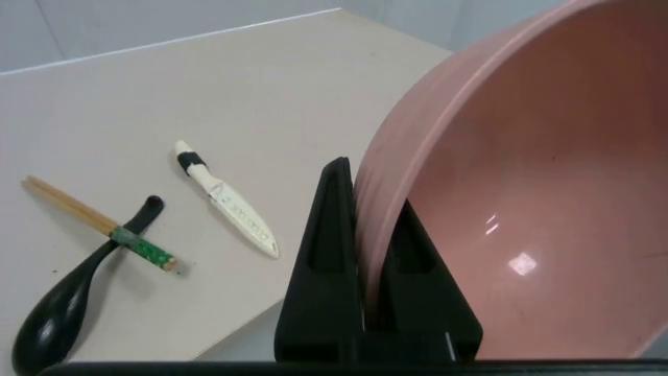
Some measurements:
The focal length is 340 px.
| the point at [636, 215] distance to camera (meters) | 0.14 |
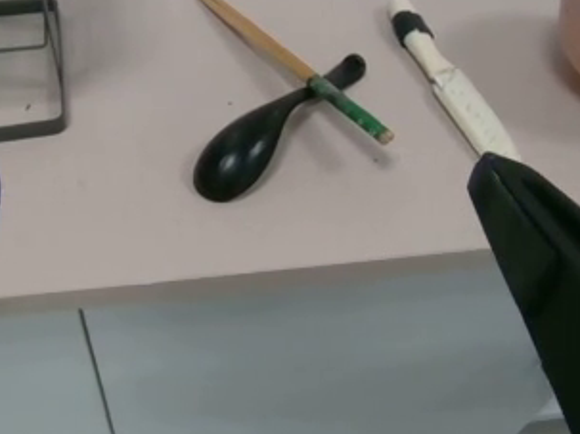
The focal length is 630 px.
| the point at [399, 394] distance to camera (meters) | 0.50 |
